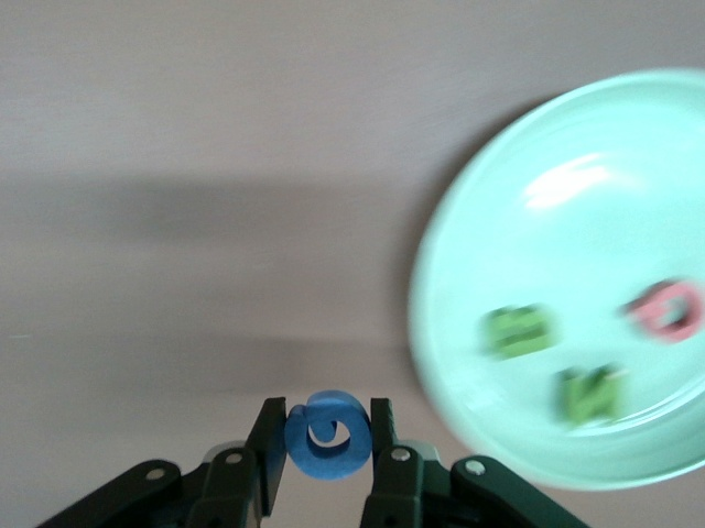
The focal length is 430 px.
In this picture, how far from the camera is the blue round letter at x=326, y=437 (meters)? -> I'd say 0.150 meters.
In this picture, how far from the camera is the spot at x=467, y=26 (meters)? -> I'd say 0.192 meters.
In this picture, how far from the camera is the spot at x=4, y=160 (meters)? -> I'd say 0.203 meters.
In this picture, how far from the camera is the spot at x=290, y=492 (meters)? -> I'd say 0.242 meters.
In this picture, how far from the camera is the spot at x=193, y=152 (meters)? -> I'd say 0.203 meters.
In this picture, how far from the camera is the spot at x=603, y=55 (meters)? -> I'd say 0.195 meters.
